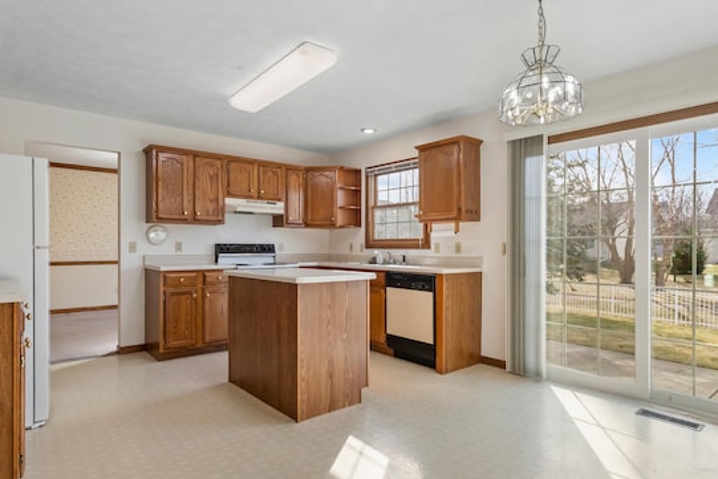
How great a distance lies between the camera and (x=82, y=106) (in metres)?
3.94

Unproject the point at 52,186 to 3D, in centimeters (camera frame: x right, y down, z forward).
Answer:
(-506, -88, 668)

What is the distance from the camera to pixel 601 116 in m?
3.25

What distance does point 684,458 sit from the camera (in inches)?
88.3

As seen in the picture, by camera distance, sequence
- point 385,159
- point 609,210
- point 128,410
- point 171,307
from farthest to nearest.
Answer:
1. point 385,159
2. point 171,307
3. point 609,210
4. point 128,410

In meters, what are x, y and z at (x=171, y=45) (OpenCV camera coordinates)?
(-1.26, -1.30, 2.73)

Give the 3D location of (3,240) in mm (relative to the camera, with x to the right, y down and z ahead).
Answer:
(-2154, 8, 2446)

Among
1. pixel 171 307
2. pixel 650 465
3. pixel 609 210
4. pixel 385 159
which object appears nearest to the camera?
pixel 650 465

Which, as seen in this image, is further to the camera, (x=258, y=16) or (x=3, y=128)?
(x=3, y=128)

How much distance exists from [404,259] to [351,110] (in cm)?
184

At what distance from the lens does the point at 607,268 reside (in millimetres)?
3373

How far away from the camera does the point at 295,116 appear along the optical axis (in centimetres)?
428

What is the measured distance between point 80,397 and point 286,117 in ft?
10.1

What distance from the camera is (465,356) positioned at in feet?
12.9

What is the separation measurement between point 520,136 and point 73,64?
365 centimetres

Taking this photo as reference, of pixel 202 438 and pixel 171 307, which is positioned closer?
pixel 202 438

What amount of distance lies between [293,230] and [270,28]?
11.5 ft

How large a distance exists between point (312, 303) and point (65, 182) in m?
6.27

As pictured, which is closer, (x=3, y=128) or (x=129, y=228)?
(x=3, y=128)

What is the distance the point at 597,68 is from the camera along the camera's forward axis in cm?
311

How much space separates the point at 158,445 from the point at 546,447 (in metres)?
2.20

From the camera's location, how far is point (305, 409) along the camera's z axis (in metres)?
2.69

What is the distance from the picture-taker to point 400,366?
394 cm
